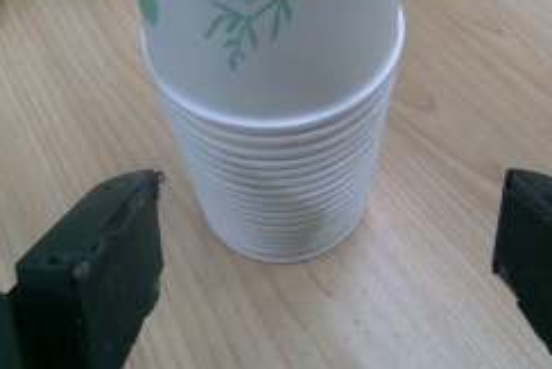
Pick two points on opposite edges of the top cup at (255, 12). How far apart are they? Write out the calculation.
True span ≈ 5.9 cm
Endpoints: (141, 12), (399, 12)
Span in pixels = 399 − 141 = 258 px
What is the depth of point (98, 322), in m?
0.071
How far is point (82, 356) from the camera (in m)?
0.068
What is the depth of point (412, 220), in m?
0.207
